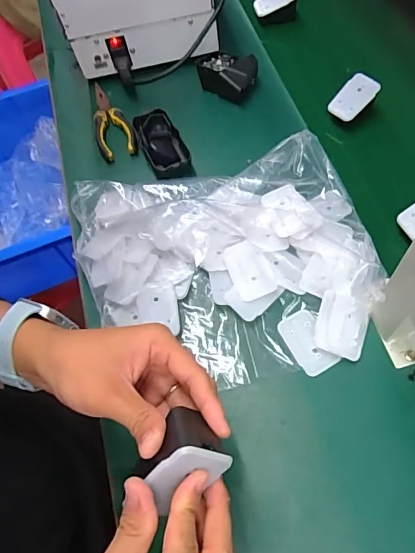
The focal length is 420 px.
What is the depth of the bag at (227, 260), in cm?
47.7
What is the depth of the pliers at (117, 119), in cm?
61.9
